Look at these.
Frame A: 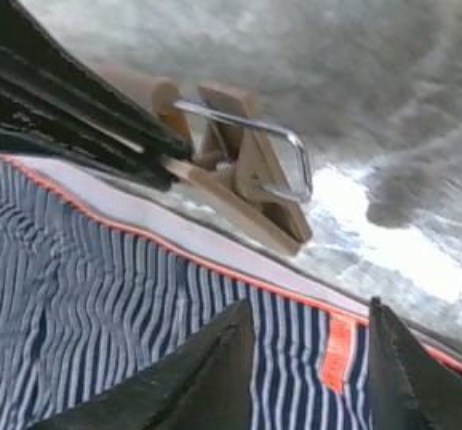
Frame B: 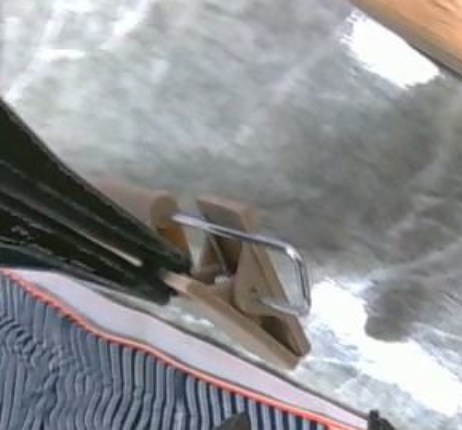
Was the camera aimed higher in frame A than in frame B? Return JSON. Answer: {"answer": "no"}
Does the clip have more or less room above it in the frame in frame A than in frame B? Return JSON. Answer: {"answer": "less"}
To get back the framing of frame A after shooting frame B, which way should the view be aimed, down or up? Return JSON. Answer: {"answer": "down"}
